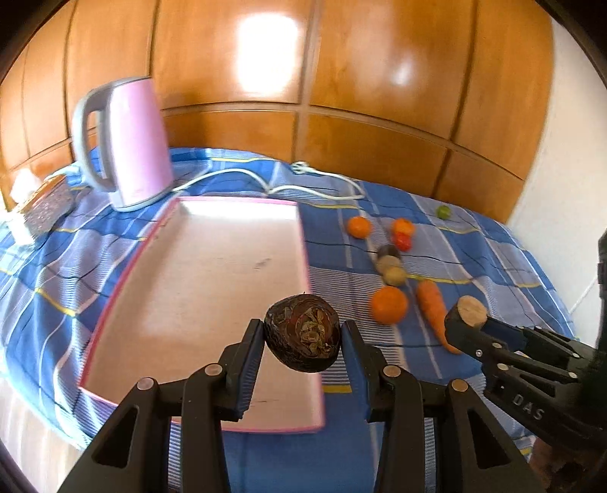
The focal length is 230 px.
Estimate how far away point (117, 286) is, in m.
0.176
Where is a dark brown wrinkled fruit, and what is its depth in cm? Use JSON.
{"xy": [302, 338], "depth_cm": 10.8}
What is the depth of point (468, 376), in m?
0.181
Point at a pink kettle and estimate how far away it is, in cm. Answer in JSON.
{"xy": [127, 142], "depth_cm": 26.1}
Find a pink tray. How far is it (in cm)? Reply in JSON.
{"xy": [197, 288], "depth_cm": 23.0}
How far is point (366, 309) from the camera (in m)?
0.245
